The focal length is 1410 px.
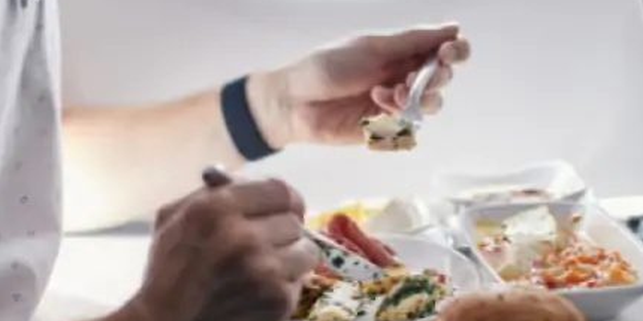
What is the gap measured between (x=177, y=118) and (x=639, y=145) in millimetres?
586

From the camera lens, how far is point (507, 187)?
1586mm

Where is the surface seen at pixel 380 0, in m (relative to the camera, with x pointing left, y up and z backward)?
(-0.07, 0.19, -1.65)

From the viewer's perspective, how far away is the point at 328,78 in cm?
142

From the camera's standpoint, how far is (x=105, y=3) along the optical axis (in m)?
1.66

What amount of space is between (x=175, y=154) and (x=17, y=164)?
429 mm

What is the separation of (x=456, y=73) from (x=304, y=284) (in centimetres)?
67

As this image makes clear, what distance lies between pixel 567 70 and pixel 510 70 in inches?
2.7

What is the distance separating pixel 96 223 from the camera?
64.9 inches

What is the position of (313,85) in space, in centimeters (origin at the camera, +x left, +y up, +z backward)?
(1, 8, -143)

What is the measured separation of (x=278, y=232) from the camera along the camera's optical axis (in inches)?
36.2

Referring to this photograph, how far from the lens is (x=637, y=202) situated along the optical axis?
161 centimetres

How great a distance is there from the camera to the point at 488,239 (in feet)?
4.20

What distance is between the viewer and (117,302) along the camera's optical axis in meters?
1.40

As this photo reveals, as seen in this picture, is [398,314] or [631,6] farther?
[631,6]

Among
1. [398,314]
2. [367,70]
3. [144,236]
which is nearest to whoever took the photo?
[398,314]

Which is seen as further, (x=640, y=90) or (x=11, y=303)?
(x=640, y=90)

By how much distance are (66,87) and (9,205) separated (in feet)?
1.86

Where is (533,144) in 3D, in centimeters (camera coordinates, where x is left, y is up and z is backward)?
(-26, 2, -174)

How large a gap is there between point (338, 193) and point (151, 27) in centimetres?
31

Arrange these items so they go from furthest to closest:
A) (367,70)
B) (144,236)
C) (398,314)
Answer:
(144,236)
(367,70)
(398,314)

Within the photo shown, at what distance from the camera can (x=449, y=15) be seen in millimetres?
1664

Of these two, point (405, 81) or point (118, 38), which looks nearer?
point (405, 81)
